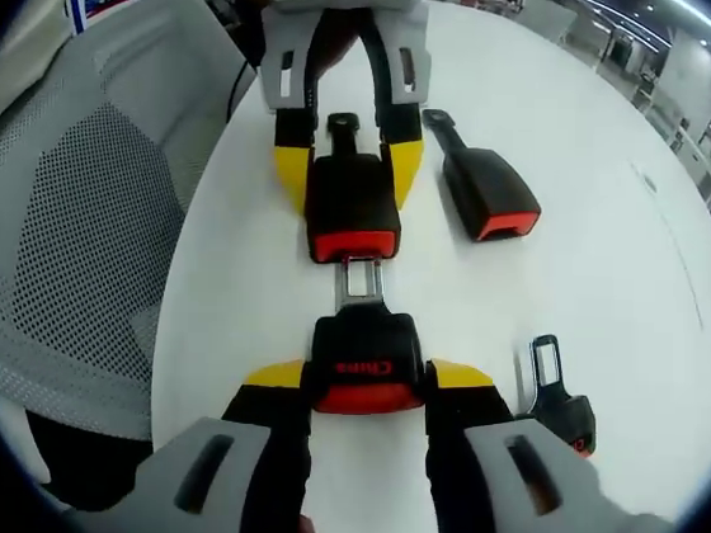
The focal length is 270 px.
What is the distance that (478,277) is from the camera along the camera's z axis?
0.164m

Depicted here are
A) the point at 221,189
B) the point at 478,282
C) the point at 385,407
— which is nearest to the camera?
the point at 385,407

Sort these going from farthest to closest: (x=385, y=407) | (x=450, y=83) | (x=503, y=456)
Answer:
(x=450, y=83) > (x=385, y=407) > (x=503, y=456)

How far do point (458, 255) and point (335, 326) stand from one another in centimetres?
9.7

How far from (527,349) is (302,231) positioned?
168mm

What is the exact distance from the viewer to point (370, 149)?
0.219 meters

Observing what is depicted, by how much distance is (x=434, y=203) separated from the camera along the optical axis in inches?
7.57

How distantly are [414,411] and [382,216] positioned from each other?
0.109 metres

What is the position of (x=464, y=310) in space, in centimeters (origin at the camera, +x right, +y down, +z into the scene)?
(6.6, 2.7, 15.3)

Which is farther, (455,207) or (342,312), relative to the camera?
(455,207)

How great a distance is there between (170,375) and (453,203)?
0.756ft

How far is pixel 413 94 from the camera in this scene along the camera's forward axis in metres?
0.131

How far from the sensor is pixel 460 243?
17.6cm

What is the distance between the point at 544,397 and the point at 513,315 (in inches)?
2.33

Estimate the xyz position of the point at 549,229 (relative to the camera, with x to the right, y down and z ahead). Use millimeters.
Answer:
(167, -30, 187)

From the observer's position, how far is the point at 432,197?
0.195 m

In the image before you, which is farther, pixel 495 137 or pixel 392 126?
pixel 495 137

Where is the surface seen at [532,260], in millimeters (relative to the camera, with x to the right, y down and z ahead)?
(133, -3, 171)

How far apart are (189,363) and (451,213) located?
0.204 metres

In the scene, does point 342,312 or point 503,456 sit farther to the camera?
point 342,312

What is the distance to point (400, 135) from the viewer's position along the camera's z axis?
0.483ft

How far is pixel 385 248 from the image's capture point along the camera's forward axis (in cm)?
15.4

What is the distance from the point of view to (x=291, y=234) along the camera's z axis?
176 millimetres
